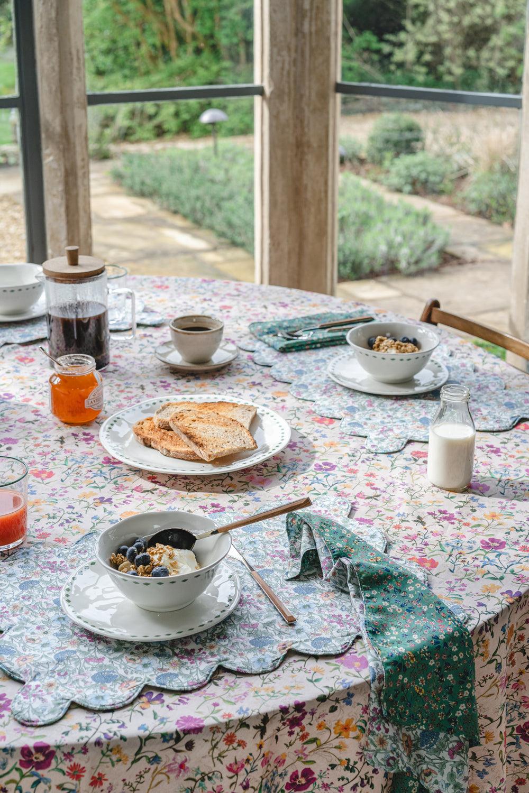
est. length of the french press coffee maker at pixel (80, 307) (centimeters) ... 20
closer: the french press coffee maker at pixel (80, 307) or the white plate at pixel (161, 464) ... white plate
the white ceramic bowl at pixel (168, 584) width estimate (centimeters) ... 14
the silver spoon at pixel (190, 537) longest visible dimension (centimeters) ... 19
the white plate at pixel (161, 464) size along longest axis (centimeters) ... 27
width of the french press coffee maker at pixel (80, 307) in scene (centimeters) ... 14
